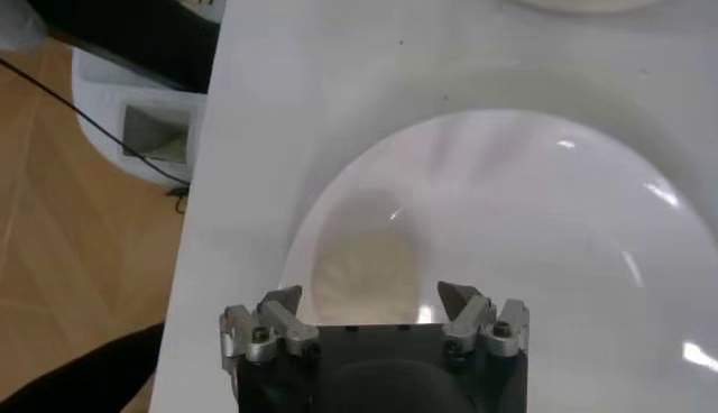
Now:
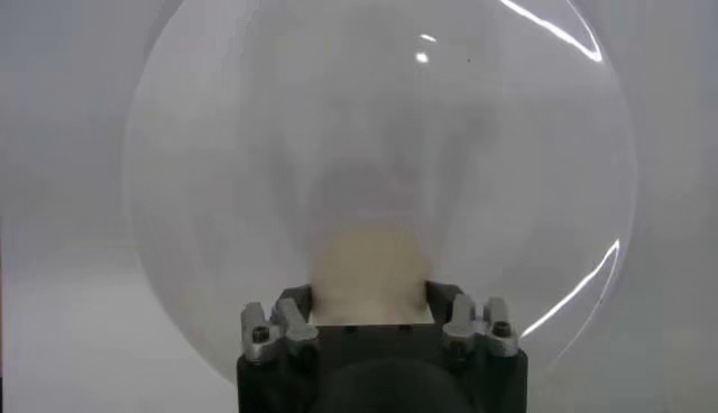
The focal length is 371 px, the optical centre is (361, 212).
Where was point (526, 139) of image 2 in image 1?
[626, 325]
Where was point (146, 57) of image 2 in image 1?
[307, 183]
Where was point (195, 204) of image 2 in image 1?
[325, 319]
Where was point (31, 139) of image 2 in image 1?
[207, 231]
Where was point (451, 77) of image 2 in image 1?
[565, 254]
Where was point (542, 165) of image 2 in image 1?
[637, 352]
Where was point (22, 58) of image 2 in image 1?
[214, 166]
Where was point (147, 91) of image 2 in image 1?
[309, 224]
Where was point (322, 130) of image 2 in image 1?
[441, 277]
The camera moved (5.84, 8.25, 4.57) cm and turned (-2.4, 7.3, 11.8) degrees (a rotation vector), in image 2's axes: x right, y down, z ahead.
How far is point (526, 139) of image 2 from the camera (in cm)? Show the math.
In image 1: (626, 325)
Lens distortion: small
Corrected for the turn = (626, 325) rotated by (2.4, -7.3, -11.8) degrees = (573, 253)
Disparity in y = 253 - 139 = 114 px
Pixels from centre = 253 - 212 = 41 px
Depth = (focal length · move down - pixels from centre · move ahead) / disparity = (371 · 8.25 - 41 · 4.57) / 114 = (3060.75 - 187.37) / 114 = 2873.38 / 114 = 25.2 cm
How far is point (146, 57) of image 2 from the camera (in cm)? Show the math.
In image 1: (307, 183)
Lens distortion: small
Corrected for the turn = (307, 183) rotated by (2.4, -7.3, -11.8) degrees = (251, 183)
Disparity in y = 183 - 57 = 126 px
Pixels from centre = 183 - 212 = -29 px
Depth = (focal length · move down - pixels from centre · move ahead) / disparity = (371 · 8.25 - (-29) · 4.57) / 126 = (3060.75 - (-132.53)) / 126 = 3193.28 / 126 = 25.3 cm
